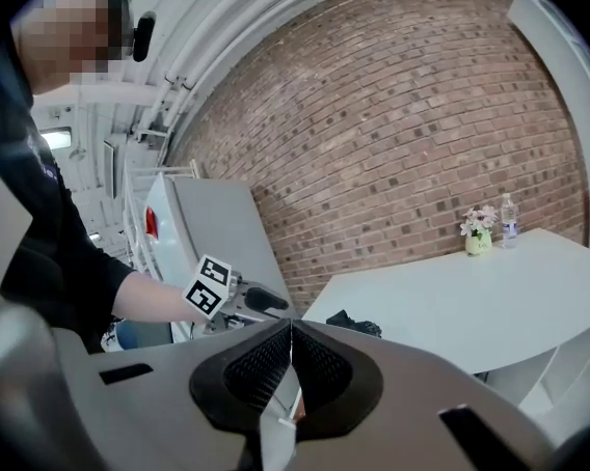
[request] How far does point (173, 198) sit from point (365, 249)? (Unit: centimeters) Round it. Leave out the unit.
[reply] 95
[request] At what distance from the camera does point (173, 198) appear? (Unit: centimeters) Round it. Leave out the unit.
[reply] 57
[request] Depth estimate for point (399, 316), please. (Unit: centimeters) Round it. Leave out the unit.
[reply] 41
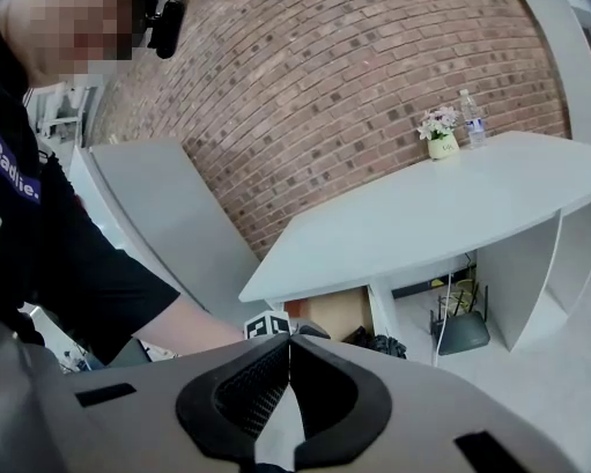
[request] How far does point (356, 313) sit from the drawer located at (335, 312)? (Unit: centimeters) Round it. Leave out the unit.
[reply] 7
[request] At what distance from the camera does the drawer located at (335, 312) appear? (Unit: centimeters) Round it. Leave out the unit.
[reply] 51
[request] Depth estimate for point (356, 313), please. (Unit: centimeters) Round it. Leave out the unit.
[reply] 48
